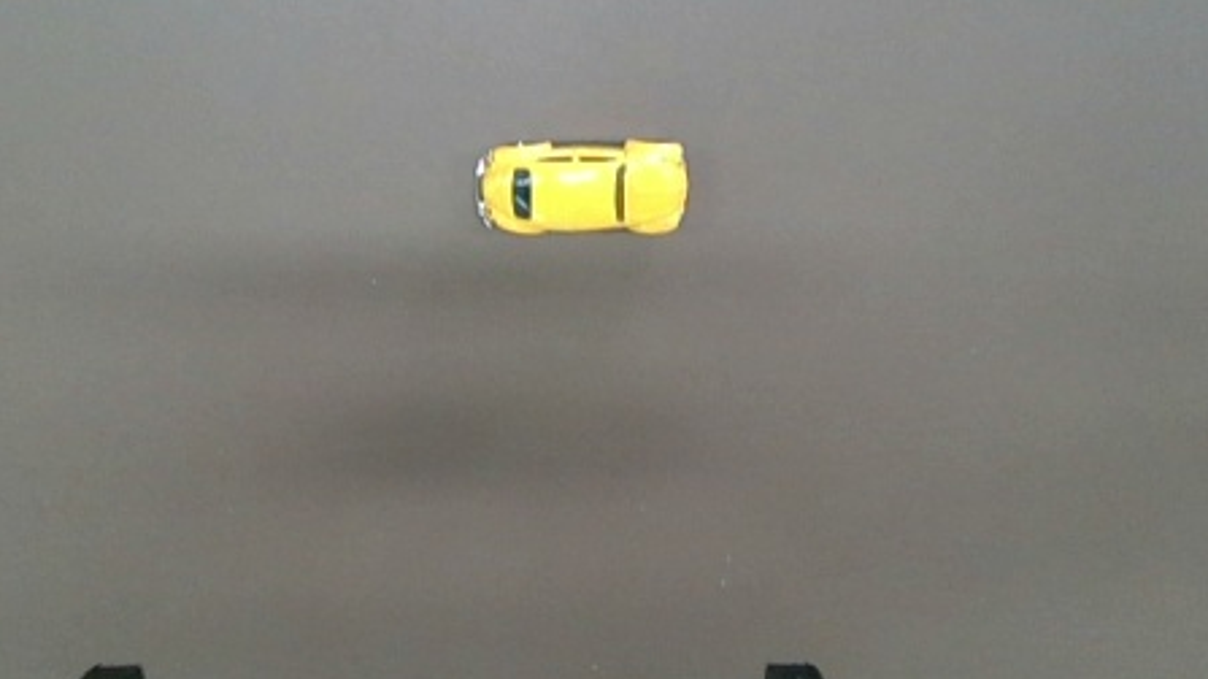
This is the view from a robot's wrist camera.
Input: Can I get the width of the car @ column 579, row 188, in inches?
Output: 1.8 in.
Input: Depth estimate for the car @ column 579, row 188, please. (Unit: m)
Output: 0.527 m.
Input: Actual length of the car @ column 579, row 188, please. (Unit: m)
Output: 0.108 m.
